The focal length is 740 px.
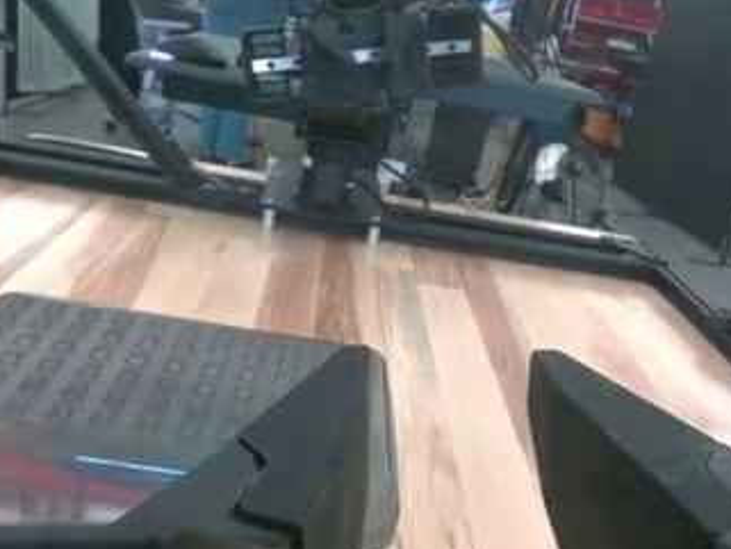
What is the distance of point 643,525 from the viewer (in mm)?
71

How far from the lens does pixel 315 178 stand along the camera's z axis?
0.74m

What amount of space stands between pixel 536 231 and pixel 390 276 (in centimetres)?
23.7

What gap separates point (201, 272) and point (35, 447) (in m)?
0.33

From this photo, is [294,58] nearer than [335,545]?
No

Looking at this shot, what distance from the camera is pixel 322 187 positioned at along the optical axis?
743 millimetres

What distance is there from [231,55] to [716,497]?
1.25 metres

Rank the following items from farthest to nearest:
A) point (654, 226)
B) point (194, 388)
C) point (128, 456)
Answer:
point (654, 226) → point (194, 388) → point (128, 456)

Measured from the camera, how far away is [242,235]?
2.288 ft

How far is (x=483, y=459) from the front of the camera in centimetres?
42.9

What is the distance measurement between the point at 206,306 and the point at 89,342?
201 mm

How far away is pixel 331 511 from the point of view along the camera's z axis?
7.1cm

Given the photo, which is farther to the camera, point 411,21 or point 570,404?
point 411,21

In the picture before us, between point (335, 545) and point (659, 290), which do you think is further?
point (659, 290)

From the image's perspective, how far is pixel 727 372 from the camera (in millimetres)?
608

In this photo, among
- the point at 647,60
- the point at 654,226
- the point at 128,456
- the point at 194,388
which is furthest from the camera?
the point at 647,60

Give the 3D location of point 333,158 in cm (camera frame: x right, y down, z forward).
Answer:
(-3.2, -11.6, 73.8)

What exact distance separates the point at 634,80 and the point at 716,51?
77.1cm

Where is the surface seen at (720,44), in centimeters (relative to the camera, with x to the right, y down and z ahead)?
(188.9, -122.3, 384.4)

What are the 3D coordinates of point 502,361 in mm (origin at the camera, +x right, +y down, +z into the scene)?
(101, 64, 550)

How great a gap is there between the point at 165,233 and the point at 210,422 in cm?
39.2

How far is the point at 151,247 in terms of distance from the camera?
24.72 inches

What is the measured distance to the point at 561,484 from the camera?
9.2cm
